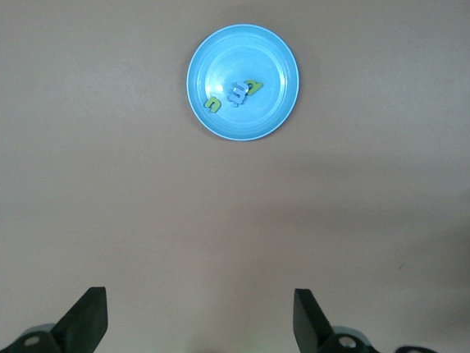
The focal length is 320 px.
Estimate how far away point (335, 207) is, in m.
0.628
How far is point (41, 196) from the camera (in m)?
0.650
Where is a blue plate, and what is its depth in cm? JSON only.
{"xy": [244, 55], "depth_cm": 57.0}
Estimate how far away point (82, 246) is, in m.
0.669
